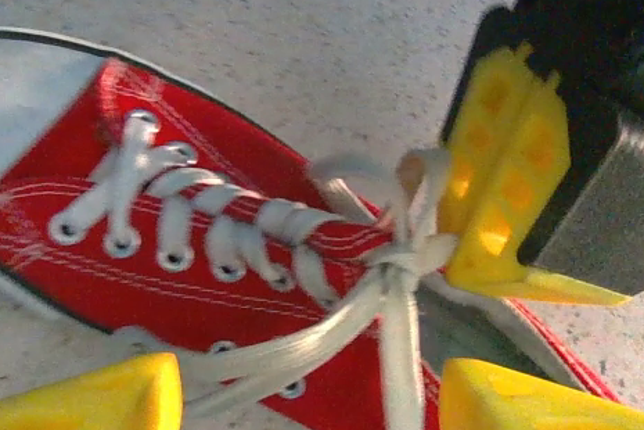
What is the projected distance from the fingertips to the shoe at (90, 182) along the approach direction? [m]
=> roughly 0.072 m
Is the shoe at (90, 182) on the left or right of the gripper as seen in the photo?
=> left
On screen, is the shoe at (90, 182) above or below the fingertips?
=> above
